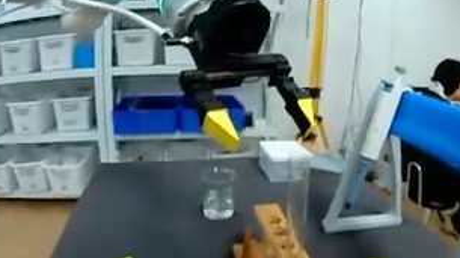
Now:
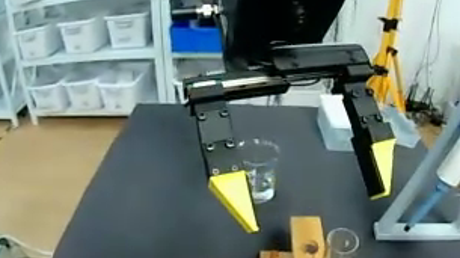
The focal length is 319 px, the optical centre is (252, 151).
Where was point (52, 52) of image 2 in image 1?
[0, 131]
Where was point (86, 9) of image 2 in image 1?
[32, 92]
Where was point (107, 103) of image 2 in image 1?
[54, 185]
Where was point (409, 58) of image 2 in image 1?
[334, 124]
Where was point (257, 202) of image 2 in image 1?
[219, 218]
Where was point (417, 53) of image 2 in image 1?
[341, 120]
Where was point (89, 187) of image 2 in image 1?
[70, 220]
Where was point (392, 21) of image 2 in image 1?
[315, 90]
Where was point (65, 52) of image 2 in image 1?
[13, 132]
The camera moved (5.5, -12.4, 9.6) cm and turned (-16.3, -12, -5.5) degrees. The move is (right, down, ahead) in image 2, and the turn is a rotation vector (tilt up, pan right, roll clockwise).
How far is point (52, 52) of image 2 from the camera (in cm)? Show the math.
Match in image 1: (0, 131)
Lens distortion: too large to triangulate
Depth ~ 185.9 cm
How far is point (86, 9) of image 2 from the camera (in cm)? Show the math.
Match in image 1: (32, 92)
Lens distortion: too large to triangulate
Depth ~ 205.0 cm
